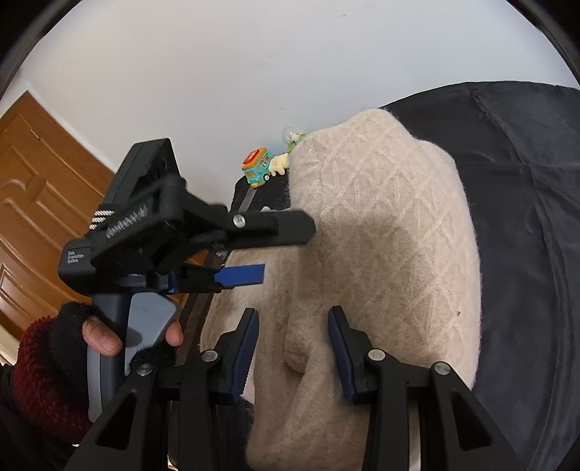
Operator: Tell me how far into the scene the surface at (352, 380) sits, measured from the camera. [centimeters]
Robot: Roughly 6.8 cm.
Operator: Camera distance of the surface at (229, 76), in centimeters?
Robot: Maybe 38.8 cm.
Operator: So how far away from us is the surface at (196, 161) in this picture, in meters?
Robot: I'd estimate 0.629 m.
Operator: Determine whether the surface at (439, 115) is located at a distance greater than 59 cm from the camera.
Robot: No
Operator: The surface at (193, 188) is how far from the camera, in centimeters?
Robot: Roughly 74.7 cm from the viewpoint.
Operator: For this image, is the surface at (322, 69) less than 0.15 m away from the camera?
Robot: No
